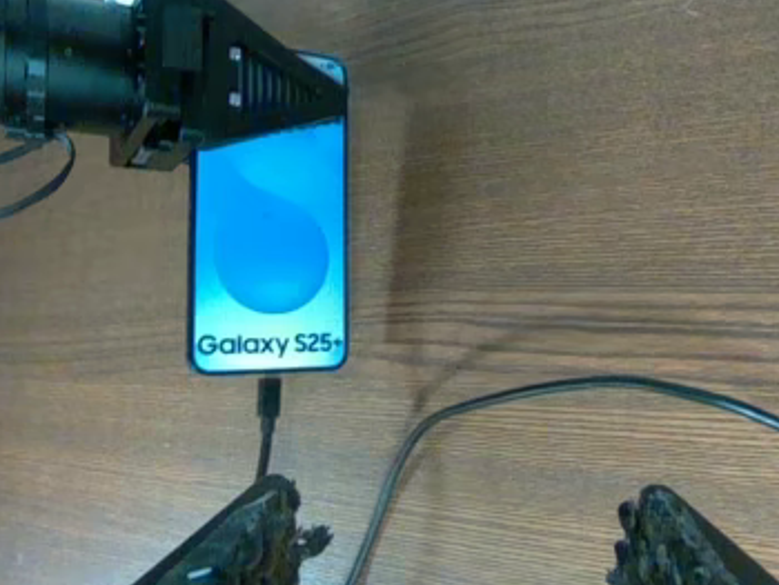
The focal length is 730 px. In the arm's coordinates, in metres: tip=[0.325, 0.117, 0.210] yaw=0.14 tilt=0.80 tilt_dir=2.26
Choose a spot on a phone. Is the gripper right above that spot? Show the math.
Phone: at (270, 179)
Spot straight below the gripper: (735, 453)
Gap right in the image ≈ -0.190 m
Gap up in the image ≈ 0.122 m
Image right, in the arm's axes = (cos(yaw), sin(yaw)) = (cos(0.14), sin(0.14)) = (0.990, 0.140)
Image up, in the arm's axes = (-sin(yaw), cos(yaw)) = (-0.140, 0.990)
Move = gap right · image right + gap up · image up = -0.190 · (0.990, 0.140) + 0.122 · (-0.140, 0.990) = (-0.205, 0.094) m
New position = tip + move = (0.325, 0.117) + (-0.205, 0.094) = (0.120, 0.211) m
Distance to move = √((-0.205)² + 0.094²) = 0.226 m
Lined up (within 0.02 m)? 0.226 ≥ 0.02, so no
